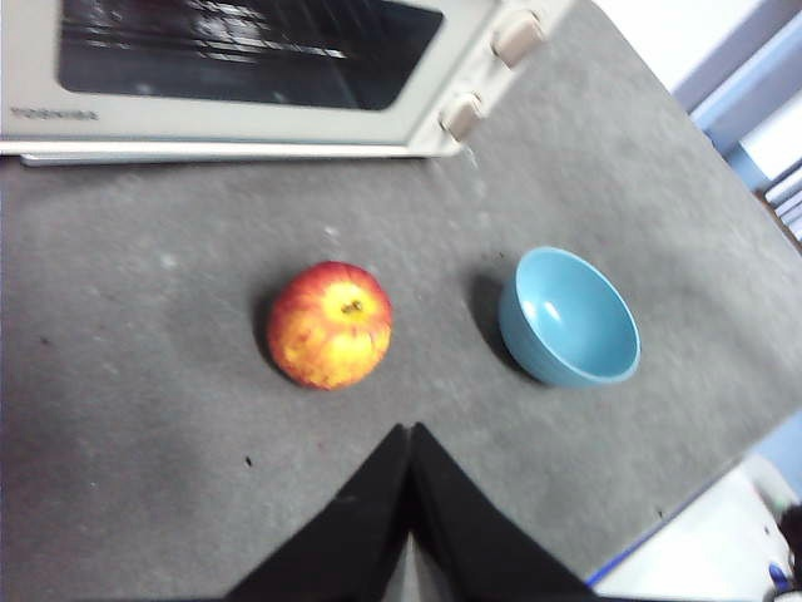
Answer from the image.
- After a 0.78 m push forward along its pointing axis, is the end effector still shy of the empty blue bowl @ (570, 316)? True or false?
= false
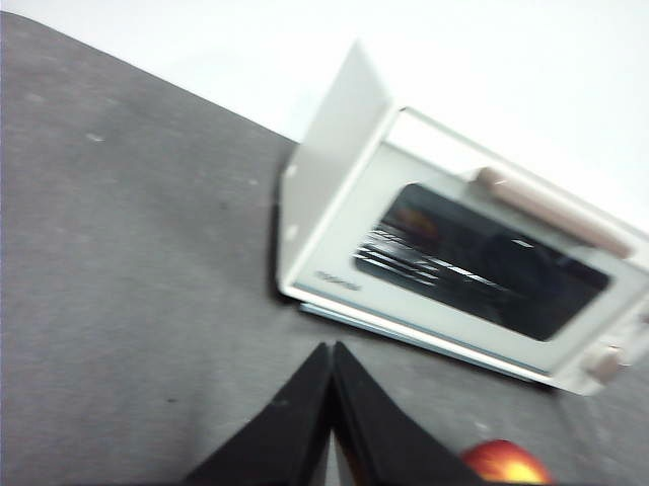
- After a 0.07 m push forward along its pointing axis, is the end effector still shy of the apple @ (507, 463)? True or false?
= true
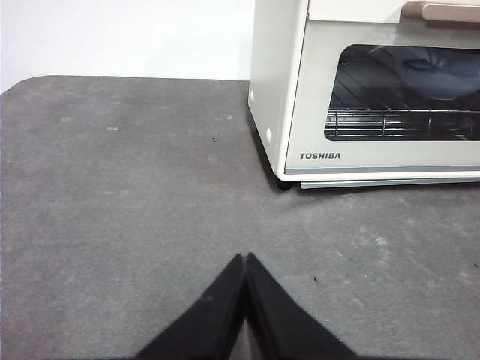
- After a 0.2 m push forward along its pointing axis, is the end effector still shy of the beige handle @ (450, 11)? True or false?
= false
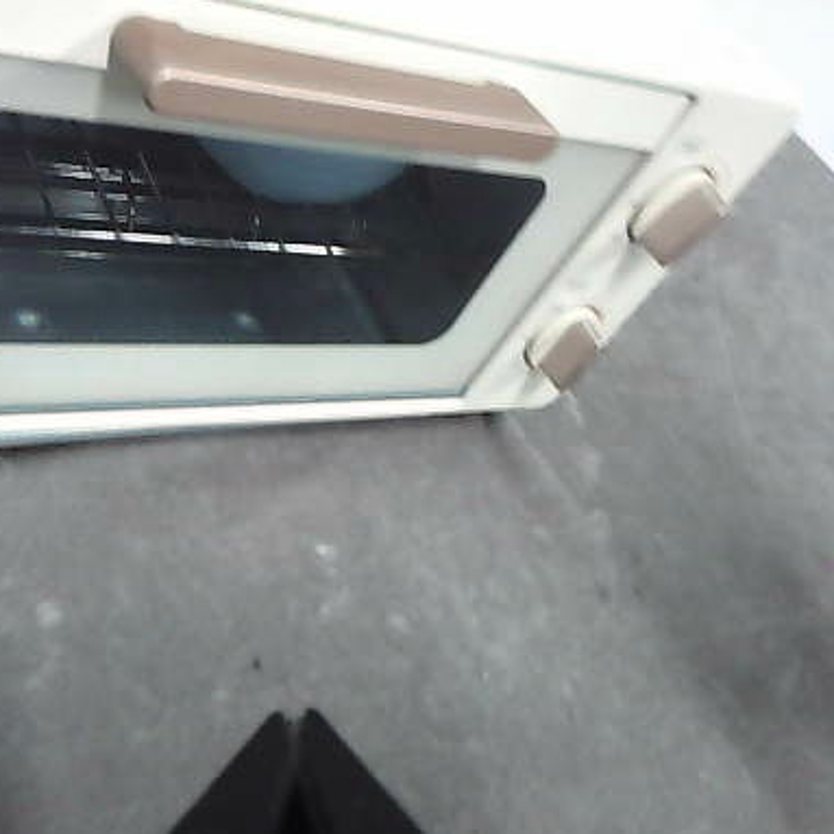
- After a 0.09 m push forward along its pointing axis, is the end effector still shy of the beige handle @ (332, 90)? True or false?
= true
